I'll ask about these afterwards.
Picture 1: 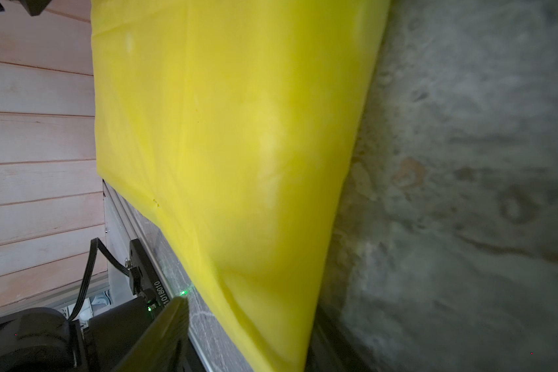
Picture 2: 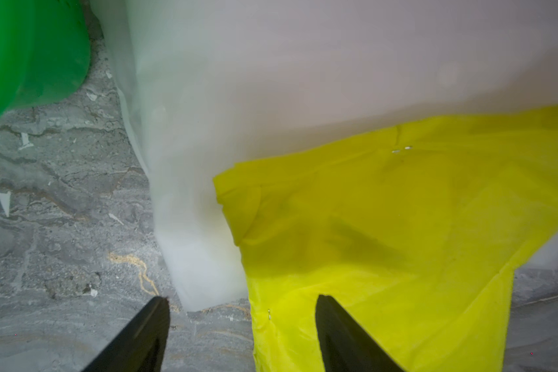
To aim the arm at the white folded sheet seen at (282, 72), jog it 1.7 centimeters to the right and 8.4 centimeters up.
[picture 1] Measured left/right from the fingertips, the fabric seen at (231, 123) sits 0.6 centimeters to the left.
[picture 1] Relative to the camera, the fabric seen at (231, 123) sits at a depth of 7.4 centimeters.
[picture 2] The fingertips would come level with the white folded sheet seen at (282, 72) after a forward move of 6.2 centimeters.
